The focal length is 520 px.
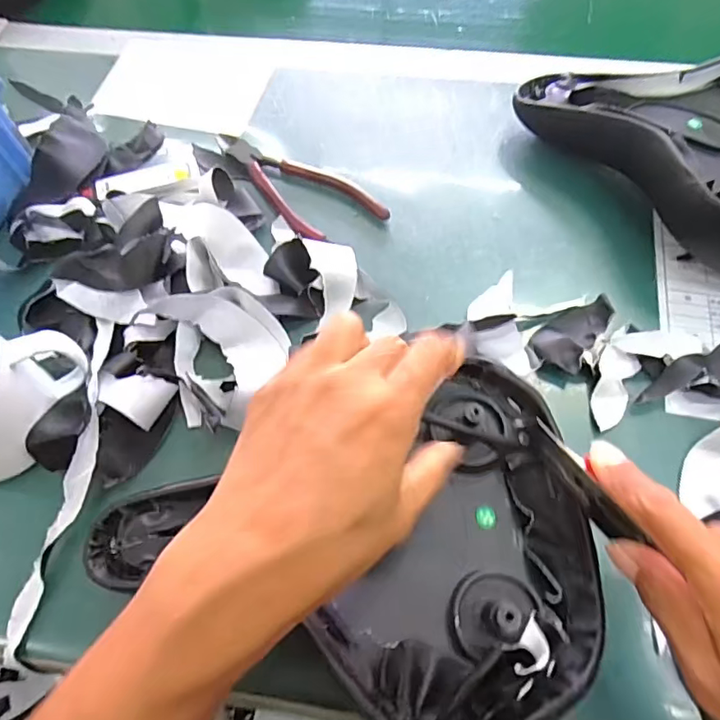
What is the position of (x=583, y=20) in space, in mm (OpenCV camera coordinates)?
(495, -752, 1143)

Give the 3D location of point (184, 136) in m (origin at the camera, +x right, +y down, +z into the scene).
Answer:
(-0.154, -0.196, 0.452)

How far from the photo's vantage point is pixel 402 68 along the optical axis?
495mm

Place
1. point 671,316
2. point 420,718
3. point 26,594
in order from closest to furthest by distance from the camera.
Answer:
point 420,718
point 26,594
point 671,316

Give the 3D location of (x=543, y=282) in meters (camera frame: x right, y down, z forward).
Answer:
(0.132, -0.056, 0.371)

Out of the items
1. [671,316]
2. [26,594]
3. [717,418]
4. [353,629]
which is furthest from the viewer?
[671,316]

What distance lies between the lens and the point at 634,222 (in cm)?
39.5

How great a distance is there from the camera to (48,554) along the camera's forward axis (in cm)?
28.8

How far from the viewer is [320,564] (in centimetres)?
16.6

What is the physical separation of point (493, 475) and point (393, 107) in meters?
0.35

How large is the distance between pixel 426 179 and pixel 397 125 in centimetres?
7.0

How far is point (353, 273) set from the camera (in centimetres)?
35.4

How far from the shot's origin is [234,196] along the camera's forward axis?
412mm

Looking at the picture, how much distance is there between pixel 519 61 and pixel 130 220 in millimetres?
382

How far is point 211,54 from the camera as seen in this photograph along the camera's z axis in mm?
502

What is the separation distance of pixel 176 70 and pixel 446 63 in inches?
10.20

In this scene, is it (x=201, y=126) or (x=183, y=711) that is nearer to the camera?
(x=183, y=711)

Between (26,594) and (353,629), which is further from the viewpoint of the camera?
(26,594)

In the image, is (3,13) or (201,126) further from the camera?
(3,13)

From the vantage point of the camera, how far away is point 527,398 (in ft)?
0.93

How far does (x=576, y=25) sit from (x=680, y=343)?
1.14 meters

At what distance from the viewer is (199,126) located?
0.46 meters

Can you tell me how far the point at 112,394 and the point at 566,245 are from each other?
1.087 ft
